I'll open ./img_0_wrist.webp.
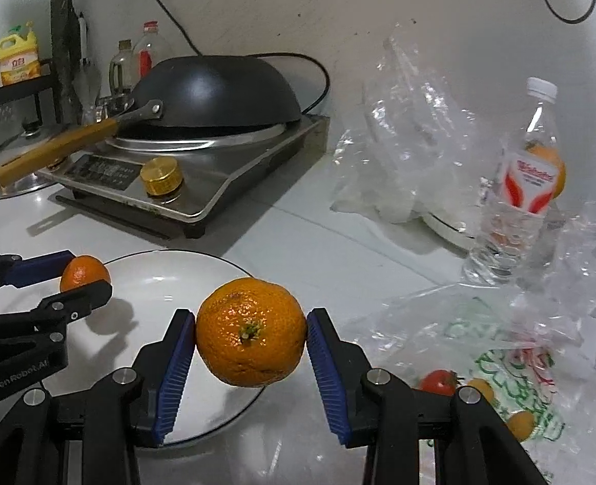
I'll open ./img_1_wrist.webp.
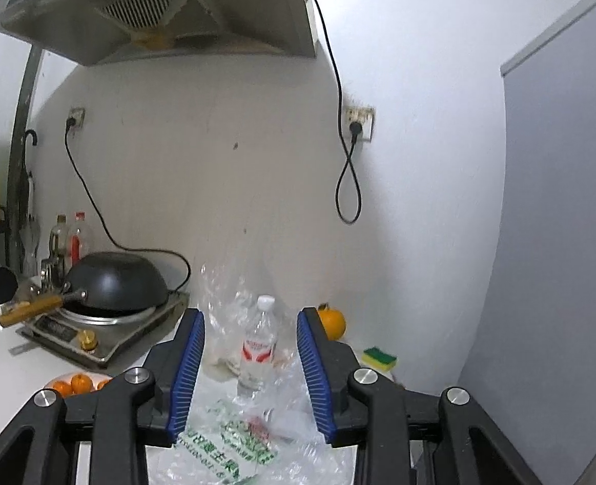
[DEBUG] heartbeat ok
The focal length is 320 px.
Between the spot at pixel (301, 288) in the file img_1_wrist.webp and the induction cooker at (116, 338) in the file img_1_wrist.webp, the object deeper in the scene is the spot at pixel (301, 288) in the file img_1_wrist.webp.
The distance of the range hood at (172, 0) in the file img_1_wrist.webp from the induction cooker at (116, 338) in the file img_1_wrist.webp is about 31.7 inches.
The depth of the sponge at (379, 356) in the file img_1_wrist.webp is 32.0 inches.
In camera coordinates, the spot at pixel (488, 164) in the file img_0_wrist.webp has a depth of 11.7 inches.
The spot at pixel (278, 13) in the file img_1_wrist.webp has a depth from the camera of 22.9 inches.
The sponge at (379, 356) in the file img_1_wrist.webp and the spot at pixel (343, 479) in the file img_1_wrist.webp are 18.8 inches apart.
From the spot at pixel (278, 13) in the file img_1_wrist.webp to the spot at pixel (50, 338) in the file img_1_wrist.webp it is 34.7 inches.
